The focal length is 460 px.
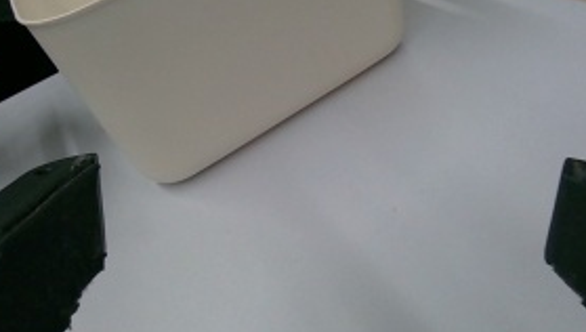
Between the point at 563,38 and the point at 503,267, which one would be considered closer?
the point at 503,267

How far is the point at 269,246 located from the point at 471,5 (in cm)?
27.2

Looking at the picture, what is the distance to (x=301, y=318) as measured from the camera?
0.241m

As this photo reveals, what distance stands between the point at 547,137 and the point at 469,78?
0.241 ft

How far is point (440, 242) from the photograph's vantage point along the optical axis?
0.248 metres

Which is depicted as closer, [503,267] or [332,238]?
[503,267]

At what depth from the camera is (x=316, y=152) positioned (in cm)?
31.9

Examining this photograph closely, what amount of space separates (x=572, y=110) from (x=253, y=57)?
0.659 ft

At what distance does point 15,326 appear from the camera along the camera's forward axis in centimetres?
6.4

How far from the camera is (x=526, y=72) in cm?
31.5

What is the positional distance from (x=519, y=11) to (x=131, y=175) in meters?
0.336

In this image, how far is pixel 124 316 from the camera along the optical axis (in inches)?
10.65

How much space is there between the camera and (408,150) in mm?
297

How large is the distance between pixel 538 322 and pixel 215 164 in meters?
0.222

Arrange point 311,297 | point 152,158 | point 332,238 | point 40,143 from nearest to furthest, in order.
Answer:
point 311,297
point 332,238
point 152,158
point 40,143

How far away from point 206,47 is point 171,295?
0.487 feet

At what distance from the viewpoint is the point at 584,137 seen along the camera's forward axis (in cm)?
26.7

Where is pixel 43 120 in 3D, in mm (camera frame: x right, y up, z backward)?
(-253, 46, -450)

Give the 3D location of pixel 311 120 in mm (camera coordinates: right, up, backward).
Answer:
(14, 34, -343)

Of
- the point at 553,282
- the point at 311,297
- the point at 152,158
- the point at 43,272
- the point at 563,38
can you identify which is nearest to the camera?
the point at 43,272

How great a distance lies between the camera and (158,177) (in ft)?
1.048

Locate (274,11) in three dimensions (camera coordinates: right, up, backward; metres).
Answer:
(-0.012, 0.096, -0.279)

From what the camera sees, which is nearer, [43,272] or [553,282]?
[43,272]
